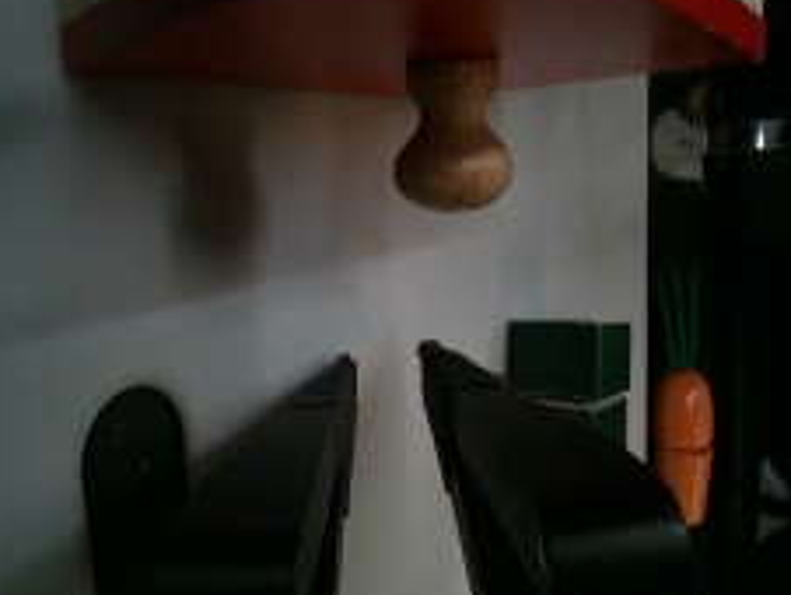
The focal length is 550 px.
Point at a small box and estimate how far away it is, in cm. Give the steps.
Pixel: (561, 358)
Edges: (509, 360), (628, 360)
Span in the image = 628 - 509 = 119 px
Real span ≈ 4.2 cm
Distance = focal length · real span / span in the image = 550 · 4.2 / 119 = 19.4 cm
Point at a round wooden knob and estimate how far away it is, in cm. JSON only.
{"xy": [453, 159], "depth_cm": 9.6}
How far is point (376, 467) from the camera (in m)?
0.157
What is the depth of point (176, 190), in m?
0.111
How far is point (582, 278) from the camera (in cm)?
25.3
